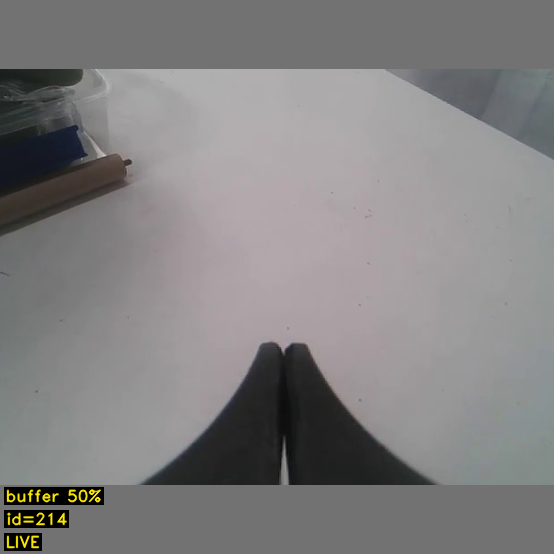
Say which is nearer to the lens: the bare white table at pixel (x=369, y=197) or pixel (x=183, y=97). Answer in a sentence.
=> The bare white table at pixel (x=369, y=197) and pixel (x=183, y=97) differ in depth, and the closer of them is the bare white table at pixel (x=369, y=197).
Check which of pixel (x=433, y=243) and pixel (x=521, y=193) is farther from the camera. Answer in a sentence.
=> Of pixel (x=433, y=243) and pixel (x=521, y=193), the more distant from the viewpoint is pixel (x=521, y=193).
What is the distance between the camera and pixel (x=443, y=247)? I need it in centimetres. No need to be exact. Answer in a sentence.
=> The camera sees pixel (x=443, y=247) at a depth of 44 cm.
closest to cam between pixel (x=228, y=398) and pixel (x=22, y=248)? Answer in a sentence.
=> For pixel (x=228, y=398) versus pixel (x=22, y=248), closer to the camera is pixel (x=228, y=398).
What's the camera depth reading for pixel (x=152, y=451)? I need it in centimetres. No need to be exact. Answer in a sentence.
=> Pixel (x=152, y=451) sits 27 cm from the camera.
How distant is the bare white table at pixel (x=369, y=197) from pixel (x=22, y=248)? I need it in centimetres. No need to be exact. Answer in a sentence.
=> The straight-line distance between pixel (x=22, y=248) and the bare white table at pixel (x=369, y=197) is 33 cm.
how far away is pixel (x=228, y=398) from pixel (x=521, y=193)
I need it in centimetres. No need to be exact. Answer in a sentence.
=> The real-world distance between pixel (x=521, y=193) and pixel (x=228, y=398) is approximately 44 cm.
